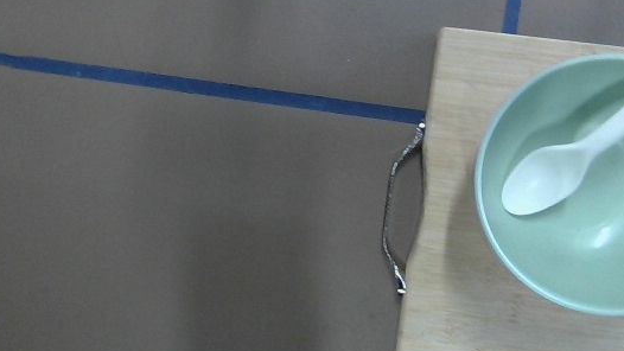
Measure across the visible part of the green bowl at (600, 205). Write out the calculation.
True size ≈ 13.4 cm
Opposite edges: (600, 55), (600, 313)
Size in pixels = 313 - 55 = 258 px
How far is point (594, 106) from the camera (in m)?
0.321
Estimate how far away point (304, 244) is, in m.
0.374
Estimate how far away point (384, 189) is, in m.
0.373
